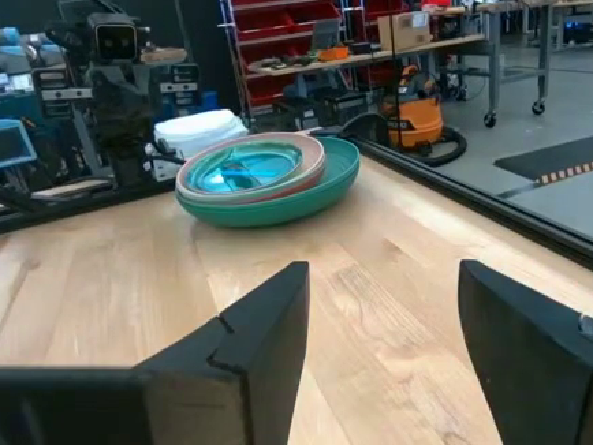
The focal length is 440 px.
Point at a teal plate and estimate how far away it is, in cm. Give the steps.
Position in the image: (250, 165)
Edge pixels: (189, 175), (301, 159)
Span in pixels = √((301 - 189)² + (175 - 159)²) = 113 px
Actual span ≈ 14.9 cm
Distance = focal length · actual span / span in pixels = 440 · 14.9 / 113 = 58.0 cm
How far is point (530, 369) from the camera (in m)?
0.073
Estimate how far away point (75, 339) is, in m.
0.381
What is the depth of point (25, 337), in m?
0.392
